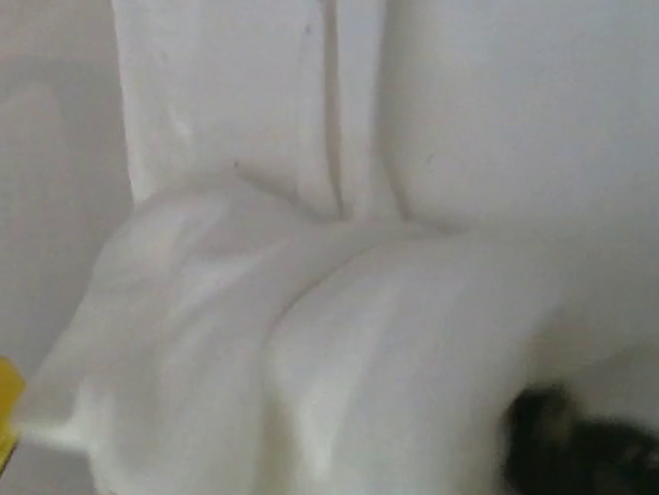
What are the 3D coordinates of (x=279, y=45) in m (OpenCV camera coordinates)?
(-0.017, -0.068, 0.248)

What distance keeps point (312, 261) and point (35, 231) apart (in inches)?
9.02

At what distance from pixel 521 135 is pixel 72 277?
0.734ft

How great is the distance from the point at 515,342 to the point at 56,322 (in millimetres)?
267

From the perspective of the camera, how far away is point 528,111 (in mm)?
194

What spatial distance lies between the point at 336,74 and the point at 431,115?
3.8 cm

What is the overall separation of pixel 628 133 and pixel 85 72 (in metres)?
0.24

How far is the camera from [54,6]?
0.34 m

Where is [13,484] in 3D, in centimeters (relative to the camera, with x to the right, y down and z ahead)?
(-17.2, 13.0, 37.6)

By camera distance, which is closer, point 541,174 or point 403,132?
point 541,174

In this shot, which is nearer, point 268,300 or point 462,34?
point 268,300

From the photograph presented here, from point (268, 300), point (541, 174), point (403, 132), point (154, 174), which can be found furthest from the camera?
point (154, 174)

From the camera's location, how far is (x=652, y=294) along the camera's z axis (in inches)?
6.79

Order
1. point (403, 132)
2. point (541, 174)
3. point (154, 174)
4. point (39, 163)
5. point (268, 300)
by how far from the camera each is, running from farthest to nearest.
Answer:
point (39, 163) → point (154, 174) → point (403, 132) → point (541, 174) → point (268, 300)

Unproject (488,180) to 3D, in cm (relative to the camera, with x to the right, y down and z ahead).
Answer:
(4.2, -1.8, 20.1)

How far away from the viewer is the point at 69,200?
0.33m

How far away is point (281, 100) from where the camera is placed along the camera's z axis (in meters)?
0.25

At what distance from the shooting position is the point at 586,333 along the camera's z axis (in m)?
0.15

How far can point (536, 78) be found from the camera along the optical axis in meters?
0.19

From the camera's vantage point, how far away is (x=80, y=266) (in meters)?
0.33

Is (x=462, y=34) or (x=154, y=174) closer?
(x=462, y=34)

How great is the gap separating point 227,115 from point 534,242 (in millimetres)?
124

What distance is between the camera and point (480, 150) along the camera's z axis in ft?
0.66
